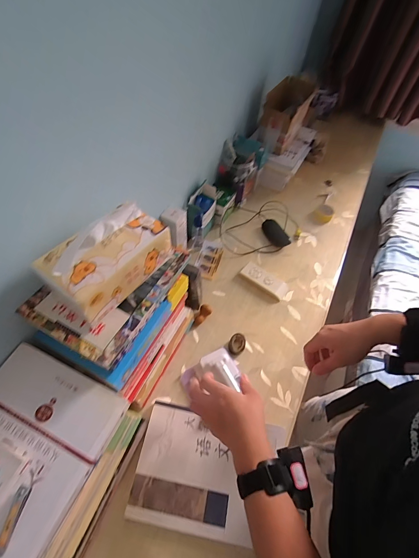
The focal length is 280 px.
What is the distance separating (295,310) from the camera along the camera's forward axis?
2.372ft

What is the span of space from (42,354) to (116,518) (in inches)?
12.07

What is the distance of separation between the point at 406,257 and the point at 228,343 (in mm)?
954

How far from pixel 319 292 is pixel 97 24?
1.060 metres

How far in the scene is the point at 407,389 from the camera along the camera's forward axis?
428mm

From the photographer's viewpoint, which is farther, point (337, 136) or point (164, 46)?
point (337, 136)

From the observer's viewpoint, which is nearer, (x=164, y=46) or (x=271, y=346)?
(x=271, y=346)

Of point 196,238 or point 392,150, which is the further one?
point 392,150

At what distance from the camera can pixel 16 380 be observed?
37.3 cm

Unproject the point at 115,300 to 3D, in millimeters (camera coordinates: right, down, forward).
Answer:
(-124, 29, 373)

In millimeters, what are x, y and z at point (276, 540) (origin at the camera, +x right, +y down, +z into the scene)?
(75, 295, 321)

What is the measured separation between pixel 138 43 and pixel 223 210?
658mm

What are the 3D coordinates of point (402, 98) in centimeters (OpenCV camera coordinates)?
(90.4, -84.6, 134.1)

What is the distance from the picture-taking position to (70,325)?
36.8 cm

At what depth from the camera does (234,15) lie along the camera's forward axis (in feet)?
3.437

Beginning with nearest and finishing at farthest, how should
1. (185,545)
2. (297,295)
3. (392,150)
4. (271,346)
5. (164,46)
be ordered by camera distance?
(185,545), (271,346), (297,295), (164,46), (392,150)

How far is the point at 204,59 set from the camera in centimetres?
129.1

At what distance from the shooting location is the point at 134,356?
424mm

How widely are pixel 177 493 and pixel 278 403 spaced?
0.251 m

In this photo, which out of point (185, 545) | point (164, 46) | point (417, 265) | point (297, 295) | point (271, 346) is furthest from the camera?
point (417, 265)

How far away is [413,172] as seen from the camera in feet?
4.737

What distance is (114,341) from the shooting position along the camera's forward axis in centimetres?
36.4

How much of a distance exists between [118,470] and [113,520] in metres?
0.069
